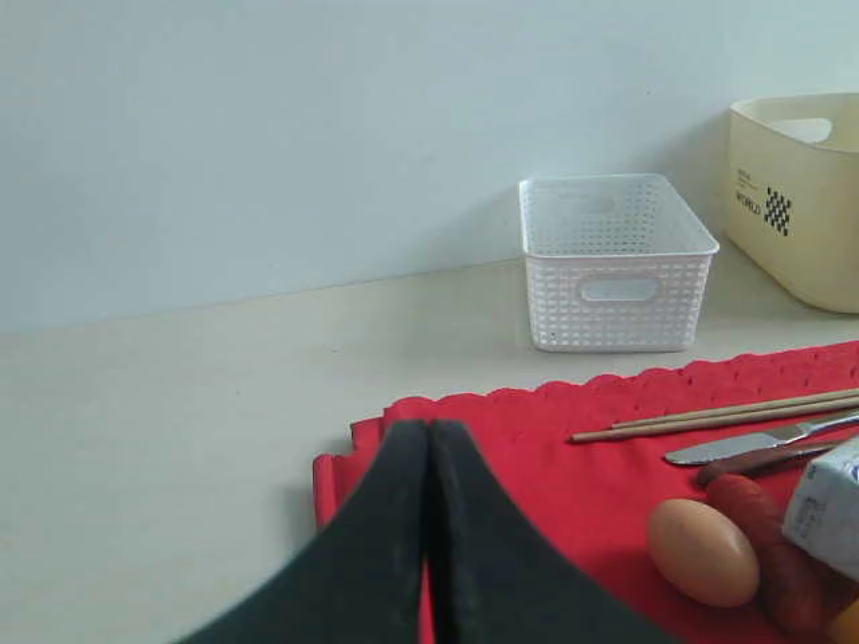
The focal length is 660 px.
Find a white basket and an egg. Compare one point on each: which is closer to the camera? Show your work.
White basket: pixel (604, 294), depth ≈ 52.0 cm
Egg: pixel (702, 553), depth ≈ 31.8 cm
Depths: 31.8 < 52.0
Answer: egg
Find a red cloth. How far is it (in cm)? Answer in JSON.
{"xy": [588, 495], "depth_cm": 39.9}
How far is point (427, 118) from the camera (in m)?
0.676
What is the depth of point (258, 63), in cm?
61.3
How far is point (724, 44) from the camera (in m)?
0.723
